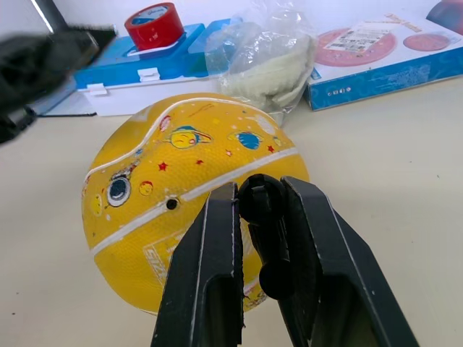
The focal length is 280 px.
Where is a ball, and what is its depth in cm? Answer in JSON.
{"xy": [192, 144], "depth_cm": 14.5}
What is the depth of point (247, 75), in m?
0.362
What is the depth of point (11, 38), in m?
0.115
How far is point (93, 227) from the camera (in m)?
0.156
